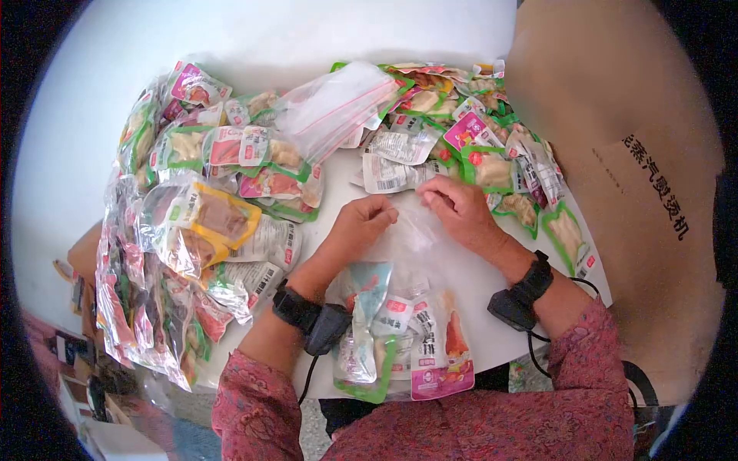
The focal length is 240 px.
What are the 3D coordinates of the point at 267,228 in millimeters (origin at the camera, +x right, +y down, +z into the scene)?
(-146, -3, 306)

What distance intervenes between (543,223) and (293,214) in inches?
16.01

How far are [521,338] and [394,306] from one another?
0.19 m

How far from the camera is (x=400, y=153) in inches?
14.85

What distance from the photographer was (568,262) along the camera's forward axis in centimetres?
28.2

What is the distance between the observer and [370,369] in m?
0.23

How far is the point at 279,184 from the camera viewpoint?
0.33 meters

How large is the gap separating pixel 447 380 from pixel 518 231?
239 mm

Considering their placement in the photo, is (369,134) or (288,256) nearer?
(288,256)

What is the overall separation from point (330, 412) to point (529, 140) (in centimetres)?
67.3

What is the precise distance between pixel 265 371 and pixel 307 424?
3.159 ft

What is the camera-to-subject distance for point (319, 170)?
0.38 m

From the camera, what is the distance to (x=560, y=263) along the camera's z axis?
28.6 cm

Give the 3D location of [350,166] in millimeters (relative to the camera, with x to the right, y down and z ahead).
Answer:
(-38, -109, 396)

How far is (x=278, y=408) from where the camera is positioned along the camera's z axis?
201 mm

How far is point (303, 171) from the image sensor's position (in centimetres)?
35.0

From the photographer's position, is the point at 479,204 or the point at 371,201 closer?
the point at 479,204

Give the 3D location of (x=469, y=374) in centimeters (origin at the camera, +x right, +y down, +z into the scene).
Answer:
(11.8, 17.6, 23.1)

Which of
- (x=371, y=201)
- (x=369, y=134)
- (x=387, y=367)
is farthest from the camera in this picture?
(x=369, y=134)

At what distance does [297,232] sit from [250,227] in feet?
0.24

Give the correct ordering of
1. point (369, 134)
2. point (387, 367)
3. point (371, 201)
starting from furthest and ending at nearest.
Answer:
point (369, 134) > point (371, 201) > point (387, 367)

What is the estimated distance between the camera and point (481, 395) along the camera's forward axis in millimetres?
265

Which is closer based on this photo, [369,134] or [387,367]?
[387,367]
